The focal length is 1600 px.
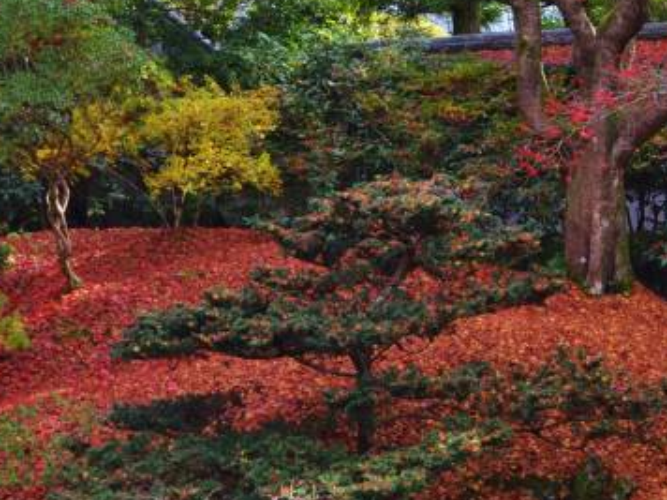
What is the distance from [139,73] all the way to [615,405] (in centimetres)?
687

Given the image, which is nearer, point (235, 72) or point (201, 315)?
point (201, 315)

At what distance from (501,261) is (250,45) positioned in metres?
8.40

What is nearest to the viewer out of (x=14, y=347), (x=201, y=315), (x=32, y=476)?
(x=201, y=315)

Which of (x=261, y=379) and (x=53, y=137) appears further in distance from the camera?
(x=53, y=137)

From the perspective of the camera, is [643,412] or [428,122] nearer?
[643,412]

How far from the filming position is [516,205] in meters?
15.1

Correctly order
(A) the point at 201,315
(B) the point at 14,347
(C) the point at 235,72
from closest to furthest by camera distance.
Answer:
1. (A) the point at 201,315
2. (B) the point at 14,347
3. (C) the point at 235,72

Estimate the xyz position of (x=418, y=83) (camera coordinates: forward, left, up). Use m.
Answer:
(16.13, -0.86, 1.69)

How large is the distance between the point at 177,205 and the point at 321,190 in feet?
4.84

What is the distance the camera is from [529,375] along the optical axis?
9880 millimetres

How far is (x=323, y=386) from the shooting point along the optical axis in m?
11.8

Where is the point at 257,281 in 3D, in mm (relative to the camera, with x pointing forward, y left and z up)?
(9821, 458, -190)

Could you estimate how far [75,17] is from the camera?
14.4 meters

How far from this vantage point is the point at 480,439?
29.8 ft

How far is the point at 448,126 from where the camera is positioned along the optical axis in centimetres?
1590

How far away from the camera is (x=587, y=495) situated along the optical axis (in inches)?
395

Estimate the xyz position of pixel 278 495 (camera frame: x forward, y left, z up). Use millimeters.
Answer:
(8742, 290, -1308)

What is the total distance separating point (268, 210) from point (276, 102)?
1.33 metres

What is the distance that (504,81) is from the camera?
15834 mm

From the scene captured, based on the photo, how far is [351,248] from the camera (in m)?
9.96

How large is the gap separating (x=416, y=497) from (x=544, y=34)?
7803 mm

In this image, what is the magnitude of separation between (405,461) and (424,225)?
1488 mm
